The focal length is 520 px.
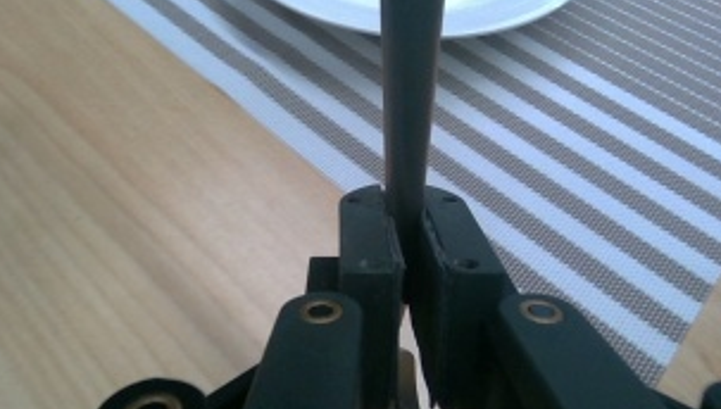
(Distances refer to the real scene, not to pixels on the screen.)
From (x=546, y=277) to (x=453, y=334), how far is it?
0.486 ft

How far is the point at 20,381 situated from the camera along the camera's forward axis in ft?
0.584

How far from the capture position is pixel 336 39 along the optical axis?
284 mm

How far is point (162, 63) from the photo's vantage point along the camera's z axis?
0.269m

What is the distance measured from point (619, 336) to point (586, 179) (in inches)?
2.90

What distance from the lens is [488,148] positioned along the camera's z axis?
245 mm

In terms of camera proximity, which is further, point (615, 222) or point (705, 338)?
point (615, 222)

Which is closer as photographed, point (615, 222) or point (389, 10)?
point (389, 10)

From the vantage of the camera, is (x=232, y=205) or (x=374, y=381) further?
(x=232, y=205)

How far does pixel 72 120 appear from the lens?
245mm

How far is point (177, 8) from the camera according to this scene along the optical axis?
0.294m

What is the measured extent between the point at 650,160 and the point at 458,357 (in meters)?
0.214

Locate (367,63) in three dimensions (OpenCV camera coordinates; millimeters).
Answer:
(4, -75, 275)

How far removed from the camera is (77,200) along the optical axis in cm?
22.0

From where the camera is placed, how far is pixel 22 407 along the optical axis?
17.3 centimetres

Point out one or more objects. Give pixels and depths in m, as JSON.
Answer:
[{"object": "grey metal fork", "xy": [410, 58], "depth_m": 0.064}]

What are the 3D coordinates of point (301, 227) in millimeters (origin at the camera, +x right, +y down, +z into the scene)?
(-25, 9, 217)

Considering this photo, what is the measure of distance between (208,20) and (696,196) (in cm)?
26.4
